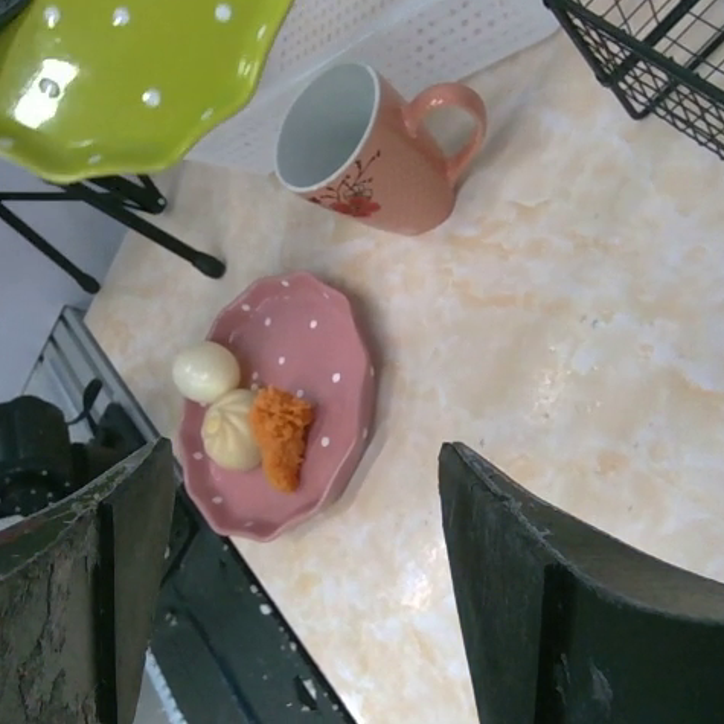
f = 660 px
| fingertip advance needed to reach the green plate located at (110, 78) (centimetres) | 21.7 |
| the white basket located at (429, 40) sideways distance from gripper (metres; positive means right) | 0.066 |
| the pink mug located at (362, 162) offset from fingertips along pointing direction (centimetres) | 23.0 |
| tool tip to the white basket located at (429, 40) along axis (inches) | 12.1 |
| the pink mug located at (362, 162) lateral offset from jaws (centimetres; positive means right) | 2.5 |
